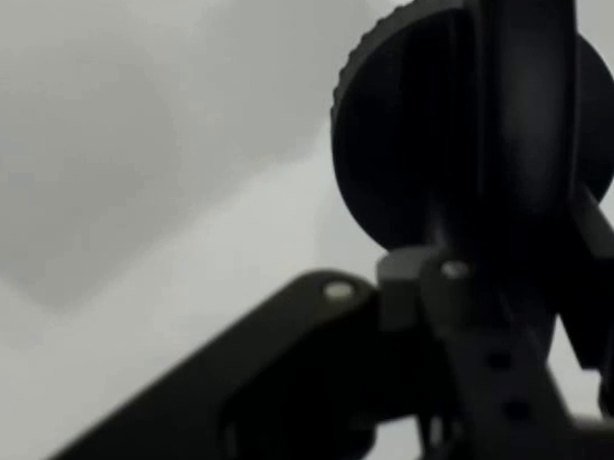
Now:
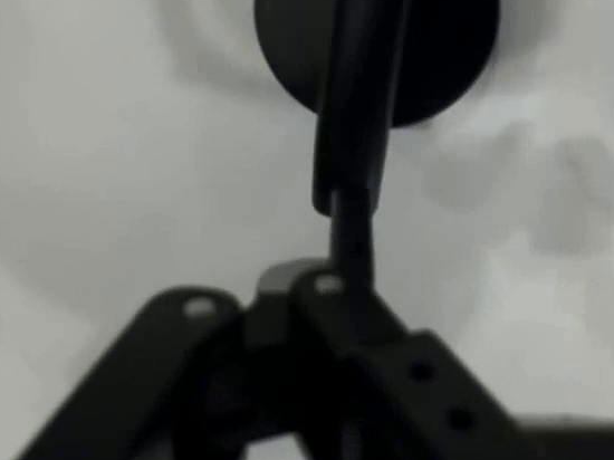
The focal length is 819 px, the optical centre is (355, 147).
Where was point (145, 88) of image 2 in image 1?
[90, 46]
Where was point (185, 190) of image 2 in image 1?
[109, 124]
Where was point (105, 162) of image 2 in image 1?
[49, 96]
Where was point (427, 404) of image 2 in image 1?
on the gripper
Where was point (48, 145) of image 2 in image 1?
[6, 78]
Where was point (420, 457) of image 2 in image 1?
on the gripper
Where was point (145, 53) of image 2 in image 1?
[94, 20]
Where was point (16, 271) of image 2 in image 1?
out of view
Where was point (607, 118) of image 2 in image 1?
hidden
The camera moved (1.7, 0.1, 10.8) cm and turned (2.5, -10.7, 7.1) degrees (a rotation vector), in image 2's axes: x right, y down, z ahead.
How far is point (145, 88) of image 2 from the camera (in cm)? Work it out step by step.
In image 1: (90, 46)
Lens distortion: small
Corrected for the turn = (90, 46) rotated by (-2.5, 10.7, -7.1) degrees = (244, 108)
Shift in x = 244 − 145 = 99 px
Pixels from centre = 244 − 355 = -111 px
Depth = (focal length × move right − pixels from centre × move ahead) / shift = (819 × 1.7 − (-111) × 10.8) / 99 = (1392.3 − (-1198.8)) / 99 = 2591.1 / 99 = 26.2 cm
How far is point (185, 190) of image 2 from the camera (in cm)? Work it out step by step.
In image 1: (109, 124)
Lens distortion: small
Corrected for the turn = (109, 124) rotated by (-2.5, 10.7, -7.1) degrees = (269, 180)
Shift in x = 269 − 185 = 84 px
Pixels from centre = 269 − 355 = -86 px
Depth = (focal length × move right − pixels from centre × move ahead) / shift = (819 × 1.7 − (-86) × 10.8) / 84 = (1392.3 − (-928.8)) / 84 = 2321.1 / 84 = 27.6 cm
